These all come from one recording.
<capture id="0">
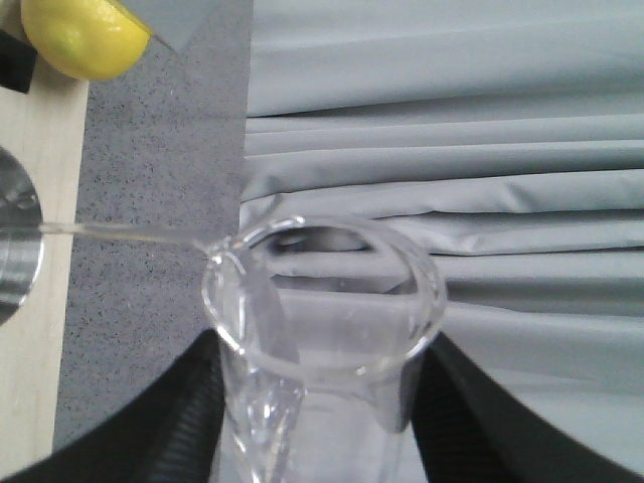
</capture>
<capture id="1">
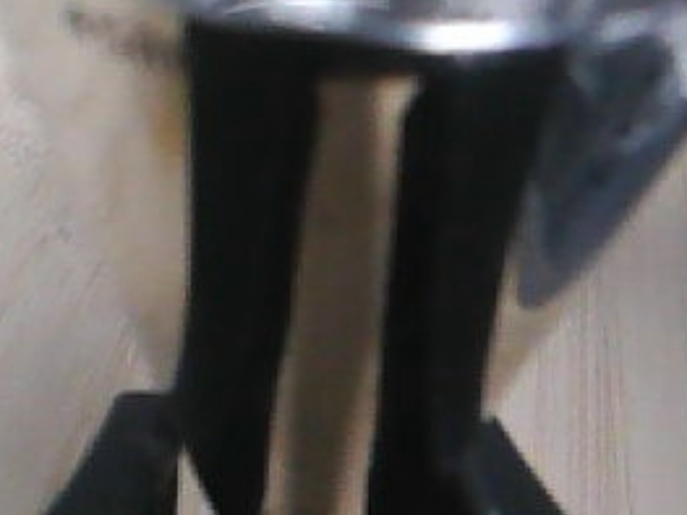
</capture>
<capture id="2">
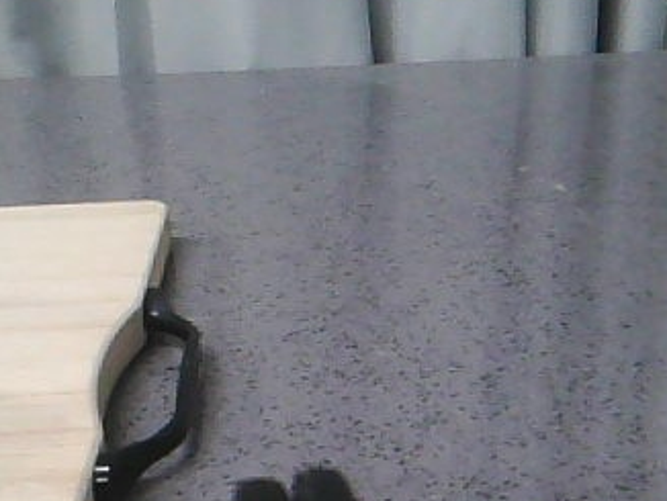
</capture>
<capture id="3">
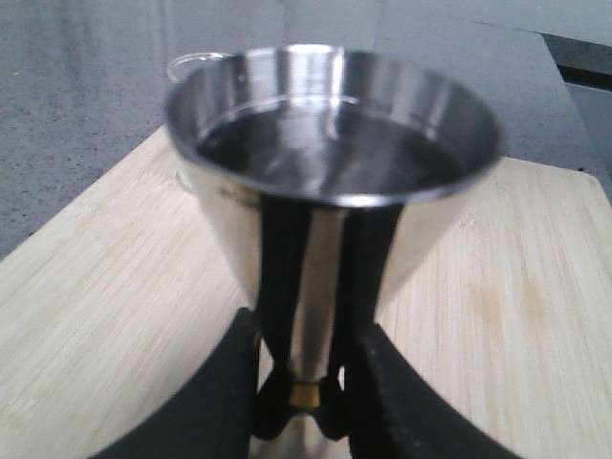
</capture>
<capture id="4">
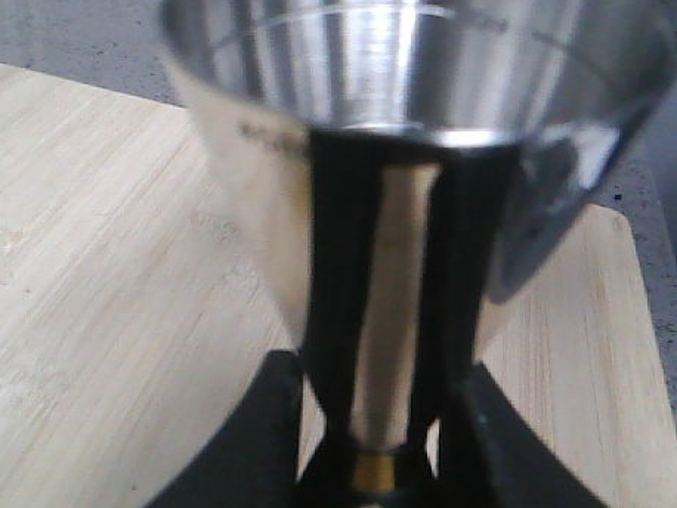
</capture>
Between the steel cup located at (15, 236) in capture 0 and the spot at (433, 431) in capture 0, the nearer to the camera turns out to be the spot at (433, 431) in capture 0.
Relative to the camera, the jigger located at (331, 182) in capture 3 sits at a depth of 103 millimeters.
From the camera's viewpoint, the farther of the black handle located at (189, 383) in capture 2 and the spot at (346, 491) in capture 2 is the black handle located at (189, 383) in capture 2.
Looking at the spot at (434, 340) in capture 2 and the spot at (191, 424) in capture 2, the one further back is the spot at (434, 340) in capture 2.
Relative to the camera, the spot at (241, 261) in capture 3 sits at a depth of 77 millimeters.
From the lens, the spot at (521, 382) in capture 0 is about 610 millimeters away.
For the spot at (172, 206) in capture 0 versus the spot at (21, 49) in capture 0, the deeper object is the spot at (172, 206) in capture 0.
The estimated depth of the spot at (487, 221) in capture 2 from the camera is 445 millimeters.
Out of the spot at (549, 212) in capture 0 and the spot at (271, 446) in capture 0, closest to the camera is the spot at (271, 446) in capture 0.
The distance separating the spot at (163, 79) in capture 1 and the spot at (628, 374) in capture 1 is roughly 193 millimeters.
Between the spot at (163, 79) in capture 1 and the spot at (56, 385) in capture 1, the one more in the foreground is the spot at (163, 79) in capture 1.
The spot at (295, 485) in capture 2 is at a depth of 110 millimeters.
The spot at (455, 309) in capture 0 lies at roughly 587 millimeters from the camera.
